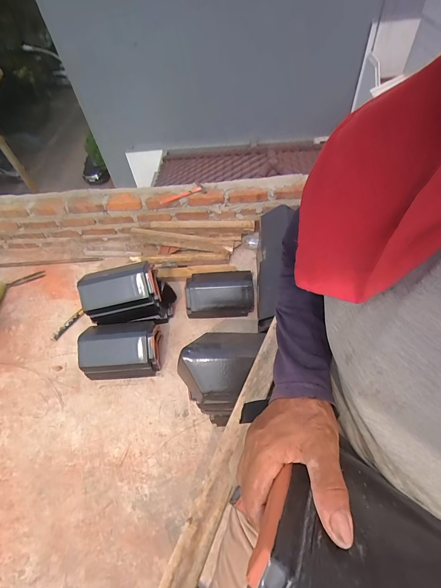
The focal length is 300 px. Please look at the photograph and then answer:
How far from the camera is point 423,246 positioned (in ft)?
0.549

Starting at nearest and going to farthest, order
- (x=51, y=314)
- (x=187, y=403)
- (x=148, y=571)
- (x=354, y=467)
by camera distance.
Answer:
(x=354, y=467)
(x=148, y=571)
(x=187, y=403)
(x=51, y=314)

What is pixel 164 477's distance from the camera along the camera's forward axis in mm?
1178

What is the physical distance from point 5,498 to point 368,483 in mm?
1477

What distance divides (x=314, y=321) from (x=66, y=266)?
1846 millimetres

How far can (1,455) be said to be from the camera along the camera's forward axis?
1272mm

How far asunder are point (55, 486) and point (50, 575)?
26.7 centimetres

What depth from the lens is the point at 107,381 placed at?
1.422m

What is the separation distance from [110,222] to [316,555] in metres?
1.896

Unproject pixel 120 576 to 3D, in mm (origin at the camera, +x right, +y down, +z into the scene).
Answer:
(-341, 960, 1016)

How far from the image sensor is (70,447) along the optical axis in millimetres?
1260

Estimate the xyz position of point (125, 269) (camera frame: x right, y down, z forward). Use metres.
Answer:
(-0.450, -0.116, 1.415)

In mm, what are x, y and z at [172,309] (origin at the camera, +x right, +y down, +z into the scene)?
(-255, 85, 1591)

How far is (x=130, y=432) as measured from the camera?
1.272 metres

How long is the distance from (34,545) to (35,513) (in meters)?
0.096

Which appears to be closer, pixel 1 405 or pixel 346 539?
pixel 346 539

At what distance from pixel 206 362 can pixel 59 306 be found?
1.162 meters

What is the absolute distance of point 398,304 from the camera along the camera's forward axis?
19.6 centimetres

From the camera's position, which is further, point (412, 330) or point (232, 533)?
point (232, 533)

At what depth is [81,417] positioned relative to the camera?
1.331 m

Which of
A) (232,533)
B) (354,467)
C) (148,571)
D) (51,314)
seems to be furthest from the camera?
(51,314)

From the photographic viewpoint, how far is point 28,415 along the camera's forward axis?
4.466 ft
